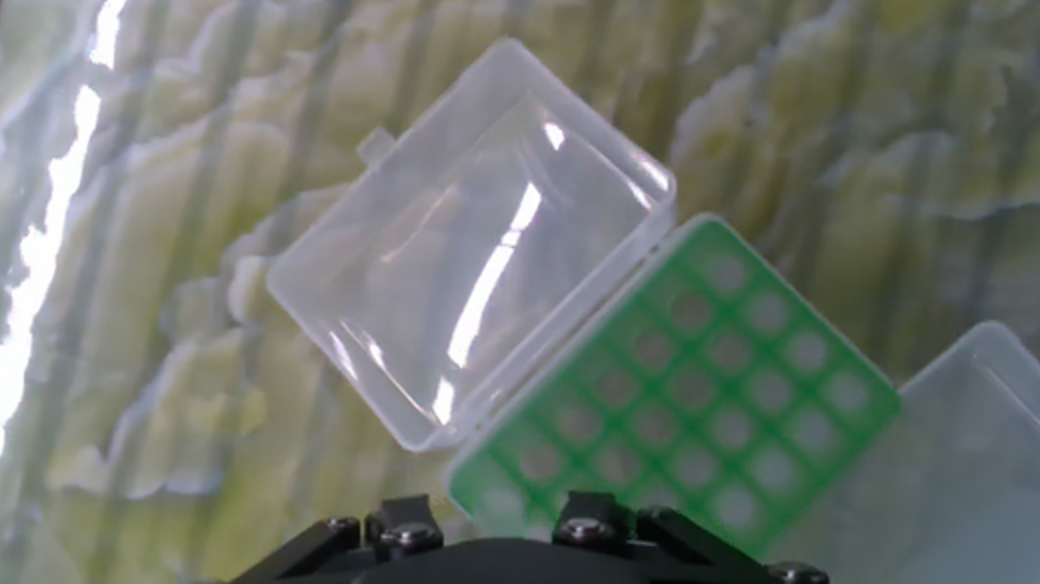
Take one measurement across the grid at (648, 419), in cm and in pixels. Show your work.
Actual size ~ 8.5 cm
Edge pixels: (575, 346), (771, 540)
Size in the image = sqrt((771 - 575)**2 + (540 - 346)**2) = 276 px
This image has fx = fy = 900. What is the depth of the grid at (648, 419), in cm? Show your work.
Distance from the camera = focal length * actual size / size in the image = 900 * 8.5 / 276 = 27.7 cm
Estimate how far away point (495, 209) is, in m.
0.414
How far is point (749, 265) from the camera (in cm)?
28.2
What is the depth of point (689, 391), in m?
0.281
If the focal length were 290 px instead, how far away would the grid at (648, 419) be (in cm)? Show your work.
Distance from the camera = focal length * actual size / size in the image = 290 * 8.5 / 276 = 8.9 cm
